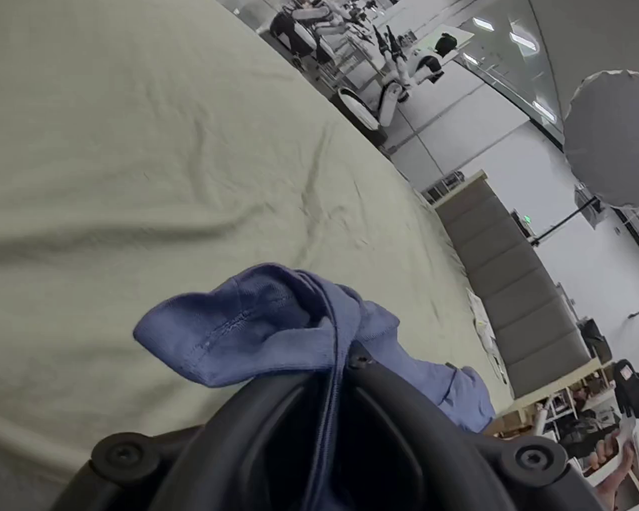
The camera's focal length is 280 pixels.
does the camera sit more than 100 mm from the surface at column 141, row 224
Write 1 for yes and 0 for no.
1
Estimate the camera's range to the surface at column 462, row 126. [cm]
294.4 cm or so.
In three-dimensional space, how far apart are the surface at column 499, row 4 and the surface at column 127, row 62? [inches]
Close to 371.1 in.
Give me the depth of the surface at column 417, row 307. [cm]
Around 58.3 cm.
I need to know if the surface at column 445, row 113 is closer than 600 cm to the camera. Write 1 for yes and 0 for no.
1
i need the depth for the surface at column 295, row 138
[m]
I'd estimate 0.552 m.
